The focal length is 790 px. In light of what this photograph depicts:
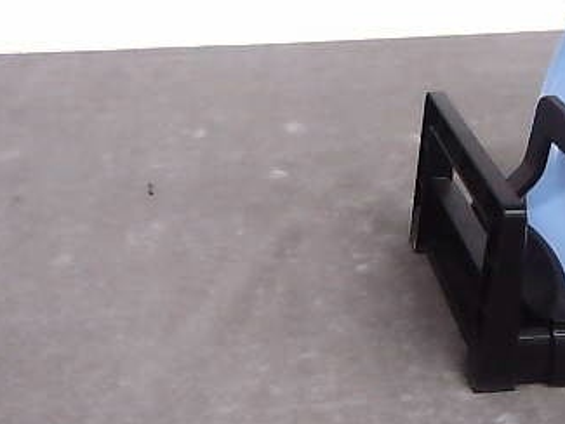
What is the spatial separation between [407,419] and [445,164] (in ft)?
0.435

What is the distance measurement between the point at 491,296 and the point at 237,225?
6.85 inches

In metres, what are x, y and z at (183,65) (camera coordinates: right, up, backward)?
(-0.083, 0.122, -0.673)

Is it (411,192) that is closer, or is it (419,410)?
(419,410)

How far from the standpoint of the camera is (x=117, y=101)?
0.603 m

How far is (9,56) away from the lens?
70.3 centimetres

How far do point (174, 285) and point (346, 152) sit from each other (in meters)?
0.181

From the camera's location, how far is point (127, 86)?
24.84 inches

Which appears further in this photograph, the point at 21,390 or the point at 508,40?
the point at 508,40

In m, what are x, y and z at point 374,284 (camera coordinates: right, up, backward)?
(0.044, -0.034, -0.375)

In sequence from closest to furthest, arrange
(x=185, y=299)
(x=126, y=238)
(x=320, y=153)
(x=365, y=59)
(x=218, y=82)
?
(x=185, y=299) → (x=126, y=238) → (x=320, y=153) → (x=218, y=82) → (x=365, y=59)

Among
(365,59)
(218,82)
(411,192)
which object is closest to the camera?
(411,192)

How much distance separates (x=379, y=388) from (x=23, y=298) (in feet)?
0.570

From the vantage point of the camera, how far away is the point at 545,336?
0.987ft

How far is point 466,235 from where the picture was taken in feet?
1.089

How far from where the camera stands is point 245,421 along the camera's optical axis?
291 millimetres

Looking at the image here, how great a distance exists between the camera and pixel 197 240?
0.414m

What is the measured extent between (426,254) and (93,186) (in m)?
0.203

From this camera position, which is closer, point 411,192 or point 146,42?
point 411,192

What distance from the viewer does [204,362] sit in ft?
1.060

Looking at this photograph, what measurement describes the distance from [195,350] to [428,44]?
1.511 feet

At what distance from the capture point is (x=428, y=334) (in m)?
0.340

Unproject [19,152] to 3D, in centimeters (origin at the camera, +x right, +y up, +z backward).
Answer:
(-17.2, 3.9, -52.0)
